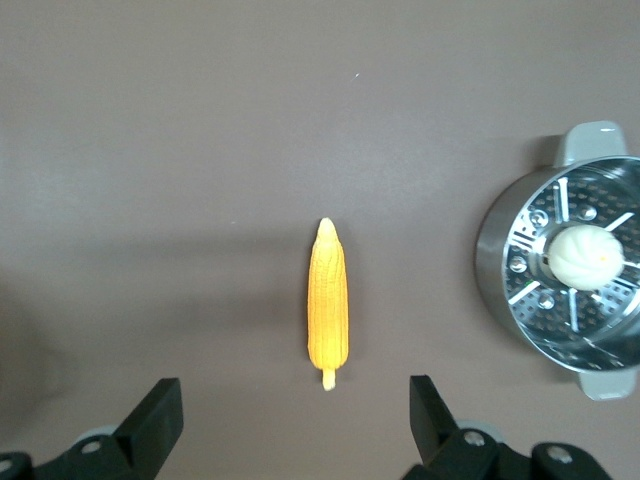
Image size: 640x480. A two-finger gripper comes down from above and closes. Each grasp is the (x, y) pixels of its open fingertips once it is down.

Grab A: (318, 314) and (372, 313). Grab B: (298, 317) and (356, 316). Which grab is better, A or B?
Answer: B

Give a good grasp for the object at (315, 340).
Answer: [[300, 304], [354, 304]]

